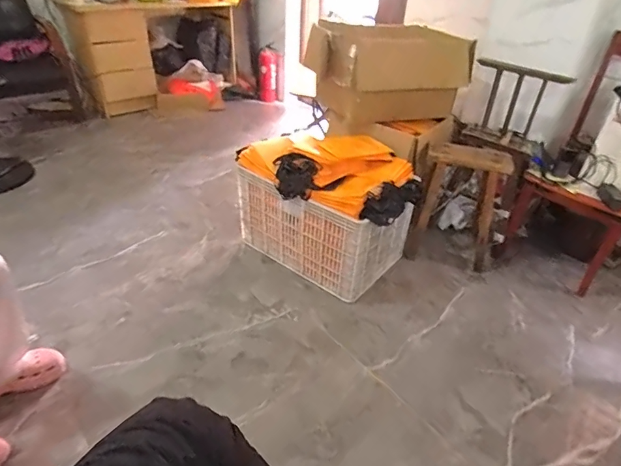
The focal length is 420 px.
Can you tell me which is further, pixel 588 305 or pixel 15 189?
pixel 15 189

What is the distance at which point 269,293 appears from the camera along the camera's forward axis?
158.8 cm

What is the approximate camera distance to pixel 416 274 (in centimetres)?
170.5

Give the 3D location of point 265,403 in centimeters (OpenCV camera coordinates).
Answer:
(-13.4, 50.7, 124.5)

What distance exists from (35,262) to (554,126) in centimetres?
213.3

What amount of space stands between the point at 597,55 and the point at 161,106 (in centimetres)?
233.3

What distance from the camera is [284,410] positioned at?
122.5 centimetres

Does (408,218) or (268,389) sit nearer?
(268,389)

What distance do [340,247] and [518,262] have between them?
0.841 meters

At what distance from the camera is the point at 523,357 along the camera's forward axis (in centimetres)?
139.6

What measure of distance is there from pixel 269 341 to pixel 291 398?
0.759ft

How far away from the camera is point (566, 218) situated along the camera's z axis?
5.704ft

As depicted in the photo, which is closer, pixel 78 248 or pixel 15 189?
pixel 78 248

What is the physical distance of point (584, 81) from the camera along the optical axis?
160.0 cm

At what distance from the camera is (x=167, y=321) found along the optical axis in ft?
4.795

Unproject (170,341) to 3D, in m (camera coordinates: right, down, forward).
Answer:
(-0.466, 0.362, 1.405)

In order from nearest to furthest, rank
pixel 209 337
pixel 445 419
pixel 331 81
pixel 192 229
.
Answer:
pixel 445 419
pixel 209 337
pixel 331 81
pixel 192 229

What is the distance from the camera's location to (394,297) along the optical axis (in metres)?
1.594

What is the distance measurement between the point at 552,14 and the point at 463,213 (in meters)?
0.839

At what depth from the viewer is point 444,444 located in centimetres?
116.4

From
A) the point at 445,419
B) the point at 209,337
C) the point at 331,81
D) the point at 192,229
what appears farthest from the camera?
the point at 192,229

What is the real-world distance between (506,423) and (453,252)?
0.765m

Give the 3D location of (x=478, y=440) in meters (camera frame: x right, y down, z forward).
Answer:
(0.474, 0.584, 1.166)
